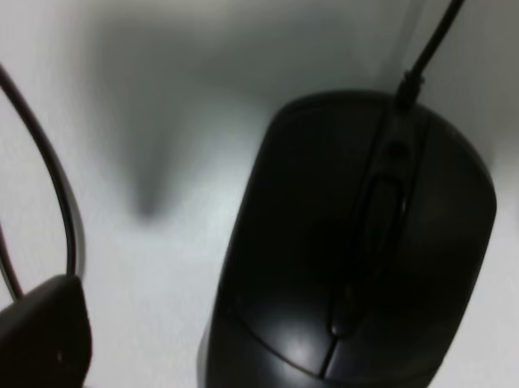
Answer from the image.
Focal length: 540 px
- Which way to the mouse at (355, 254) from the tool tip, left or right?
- Right.
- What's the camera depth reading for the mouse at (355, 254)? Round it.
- Around 13 centimetres.
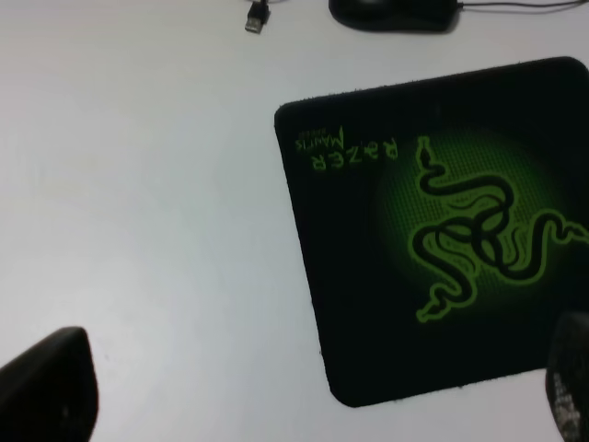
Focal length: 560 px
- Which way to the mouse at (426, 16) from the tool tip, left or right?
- Right.
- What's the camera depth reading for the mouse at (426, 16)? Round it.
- Around 49 centimetres.
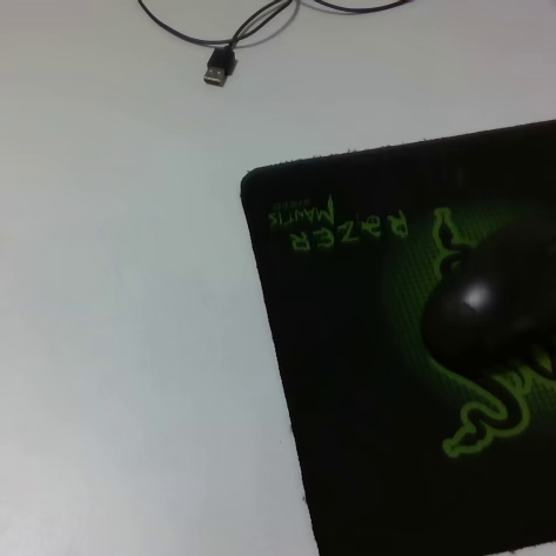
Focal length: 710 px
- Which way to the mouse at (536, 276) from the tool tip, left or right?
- Right.
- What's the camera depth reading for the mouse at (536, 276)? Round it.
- Around 36 centimetres.
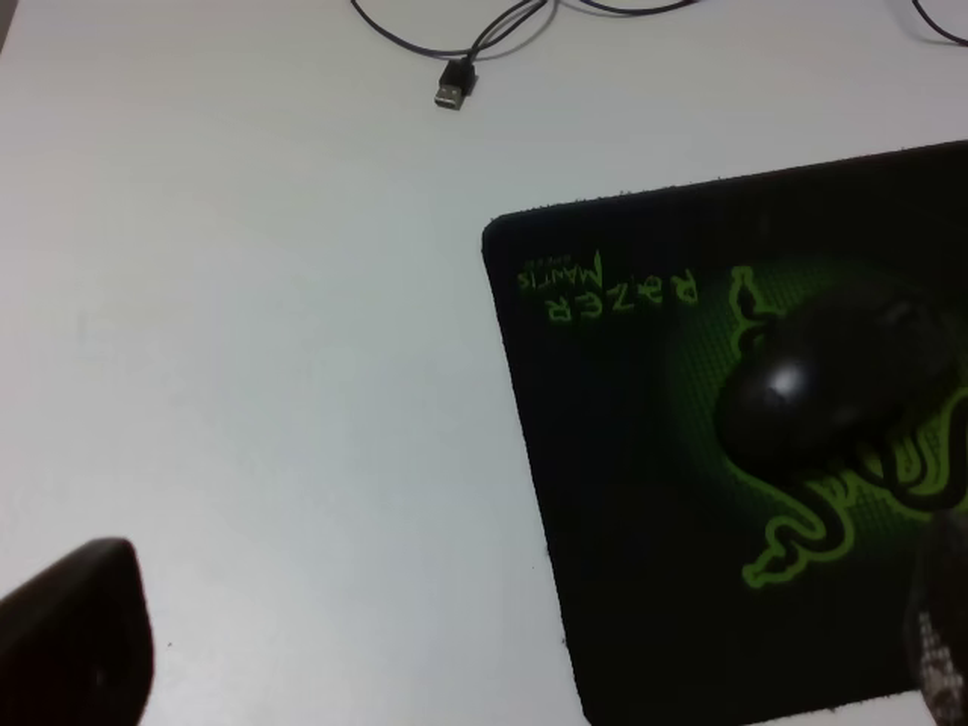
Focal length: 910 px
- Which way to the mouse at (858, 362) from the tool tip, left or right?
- Right.
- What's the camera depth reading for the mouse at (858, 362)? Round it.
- Around 36 centimetres.
